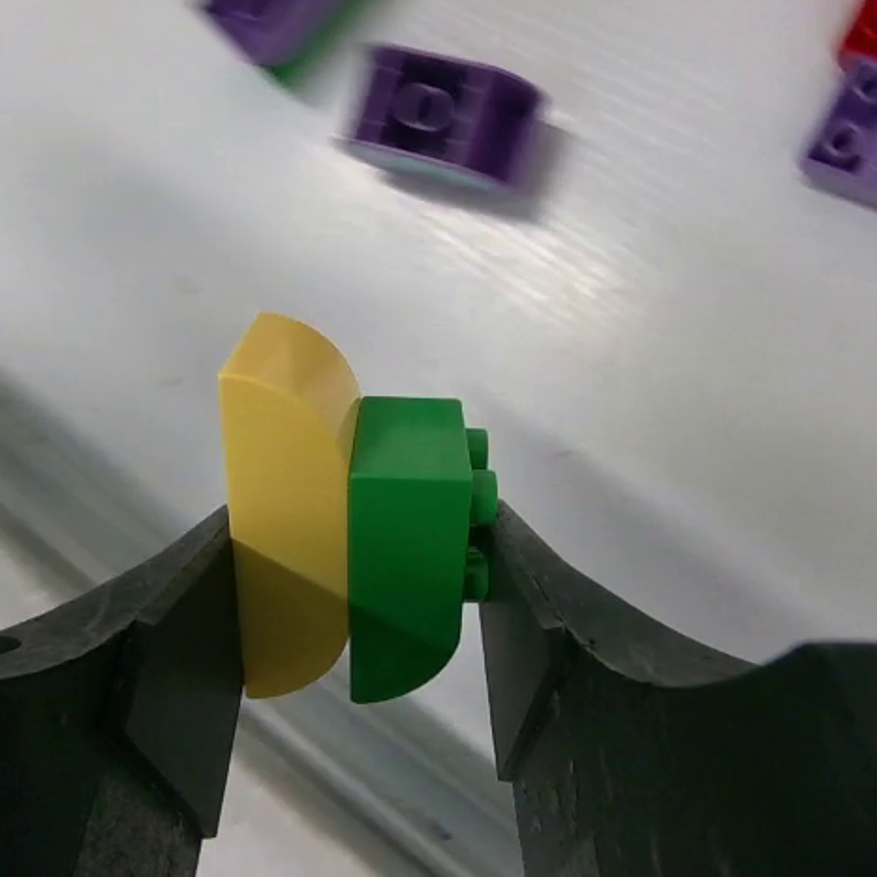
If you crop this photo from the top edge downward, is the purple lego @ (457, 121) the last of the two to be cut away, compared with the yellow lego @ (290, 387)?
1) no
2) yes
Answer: 1)
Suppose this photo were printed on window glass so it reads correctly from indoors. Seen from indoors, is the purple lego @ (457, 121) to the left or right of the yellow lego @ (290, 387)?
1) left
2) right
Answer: 2)
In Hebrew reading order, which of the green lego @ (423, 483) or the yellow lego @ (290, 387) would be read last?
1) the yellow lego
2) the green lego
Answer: 1)
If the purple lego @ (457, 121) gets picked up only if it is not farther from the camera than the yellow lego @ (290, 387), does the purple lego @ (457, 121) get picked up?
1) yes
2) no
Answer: 2)
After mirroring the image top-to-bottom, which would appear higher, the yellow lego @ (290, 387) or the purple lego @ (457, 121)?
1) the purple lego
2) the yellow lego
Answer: 2)
